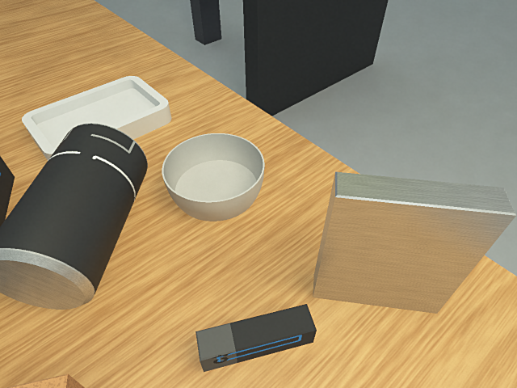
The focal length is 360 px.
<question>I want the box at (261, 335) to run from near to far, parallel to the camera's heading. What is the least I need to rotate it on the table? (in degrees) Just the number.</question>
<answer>76</answer>
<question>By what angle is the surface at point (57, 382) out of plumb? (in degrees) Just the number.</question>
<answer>90</answer>
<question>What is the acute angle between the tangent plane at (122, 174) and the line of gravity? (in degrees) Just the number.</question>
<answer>28</answer>
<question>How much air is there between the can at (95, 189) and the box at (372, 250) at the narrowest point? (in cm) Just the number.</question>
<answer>13.5</answer>
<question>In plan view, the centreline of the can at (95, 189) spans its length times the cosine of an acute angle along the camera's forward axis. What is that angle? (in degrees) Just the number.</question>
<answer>5</answer>
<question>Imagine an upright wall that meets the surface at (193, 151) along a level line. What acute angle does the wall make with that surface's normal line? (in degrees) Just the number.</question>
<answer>81</answer>
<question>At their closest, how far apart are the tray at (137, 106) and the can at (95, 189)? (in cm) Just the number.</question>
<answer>2.8</answer>
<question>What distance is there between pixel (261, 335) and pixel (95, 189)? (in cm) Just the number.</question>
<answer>13.9</answer>
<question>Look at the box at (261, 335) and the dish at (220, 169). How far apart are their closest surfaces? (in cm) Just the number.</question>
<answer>8.8</answer>
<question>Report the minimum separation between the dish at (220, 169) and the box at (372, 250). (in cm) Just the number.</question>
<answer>7.2</answer>
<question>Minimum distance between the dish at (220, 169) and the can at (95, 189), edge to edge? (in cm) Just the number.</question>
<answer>1.3</answer>
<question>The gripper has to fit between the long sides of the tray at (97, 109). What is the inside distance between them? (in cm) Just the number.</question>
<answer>6.8</answer>
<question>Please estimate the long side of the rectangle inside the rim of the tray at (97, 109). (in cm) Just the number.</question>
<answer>11.0</answer>
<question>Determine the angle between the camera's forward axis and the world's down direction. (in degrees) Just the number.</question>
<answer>43</answer>
